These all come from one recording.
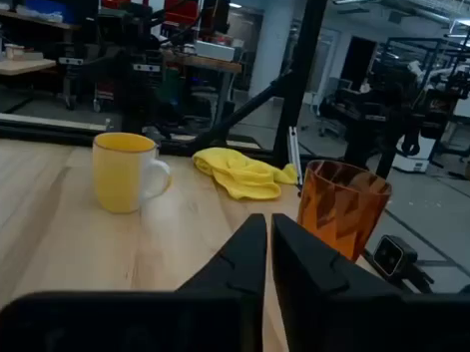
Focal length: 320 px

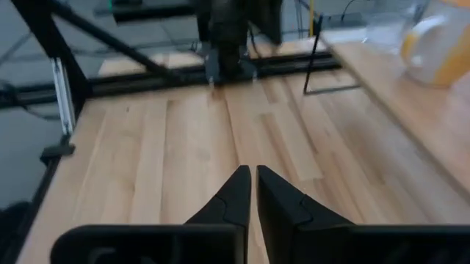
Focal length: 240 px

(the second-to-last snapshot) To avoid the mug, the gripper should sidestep right.
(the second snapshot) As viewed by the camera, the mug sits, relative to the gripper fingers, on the right.
